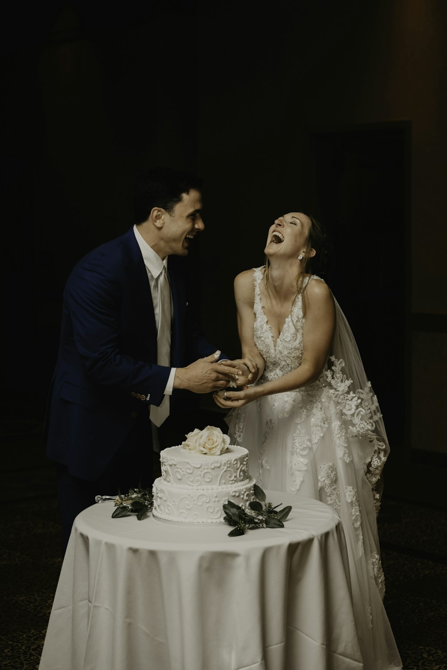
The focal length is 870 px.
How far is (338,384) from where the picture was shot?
3.35 meters

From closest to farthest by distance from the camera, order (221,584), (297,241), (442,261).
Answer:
(221,584), (297,241), (442,261)

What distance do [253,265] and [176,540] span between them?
5.41m

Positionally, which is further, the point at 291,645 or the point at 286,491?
the point at 286,491

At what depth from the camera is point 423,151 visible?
6.35 meters

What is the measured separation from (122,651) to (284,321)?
1457 millimetres

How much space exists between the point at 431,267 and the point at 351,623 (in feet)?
14.1

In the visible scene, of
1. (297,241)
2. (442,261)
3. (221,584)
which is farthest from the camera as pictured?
(442,261)

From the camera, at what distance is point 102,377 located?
3.02 meters

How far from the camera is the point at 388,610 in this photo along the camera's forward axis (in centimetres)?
386

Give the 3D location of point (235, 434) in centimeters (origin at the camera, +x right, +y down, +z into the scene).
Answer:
(5, 40, 350)

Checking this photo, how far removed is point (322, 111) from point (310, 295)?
13.5ft

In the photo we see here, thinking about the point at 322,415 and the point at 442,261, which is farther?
the point at 442,261

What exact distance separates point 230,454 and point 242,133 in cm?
552

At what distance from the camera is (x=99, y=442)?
122 inches

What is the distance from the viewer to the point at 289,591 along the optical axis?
2389 millimetres

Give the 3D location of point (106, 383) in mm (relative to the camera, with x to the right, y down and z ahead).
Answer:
(-407, 170, 3027)

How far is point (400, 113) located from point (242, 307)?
3562 millimetres

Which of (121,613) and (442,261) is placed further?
(442,261)

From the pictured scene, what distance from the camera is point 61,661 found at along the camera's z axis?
2582 mm

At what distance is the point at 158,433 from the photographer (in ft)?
11.7

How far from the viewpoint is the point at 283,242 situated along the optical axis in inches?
129

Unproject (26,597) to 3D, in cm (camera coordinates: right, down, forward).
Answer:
(-92, 122, 405)
